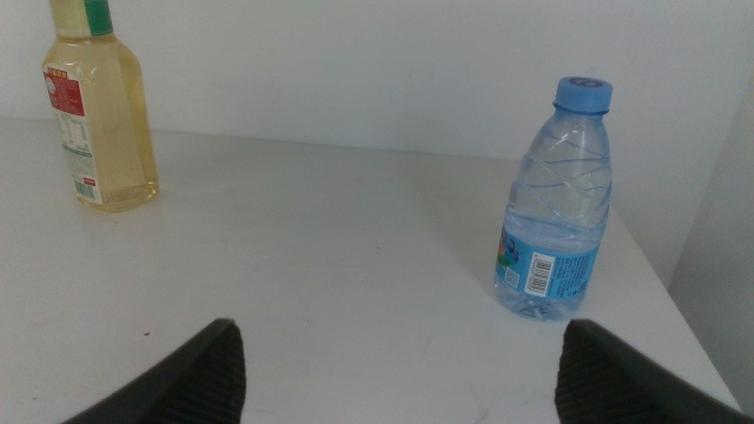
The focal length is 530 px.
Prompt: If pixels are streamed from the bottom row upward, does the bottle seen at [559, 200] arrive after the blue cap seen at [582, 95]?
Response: no

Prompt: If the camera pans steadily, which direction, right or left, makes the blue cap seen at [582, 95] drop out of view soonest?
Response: left

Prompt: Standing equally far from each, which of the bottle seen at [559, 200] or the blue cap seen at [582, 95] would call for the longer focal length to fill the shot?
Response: the blue cap

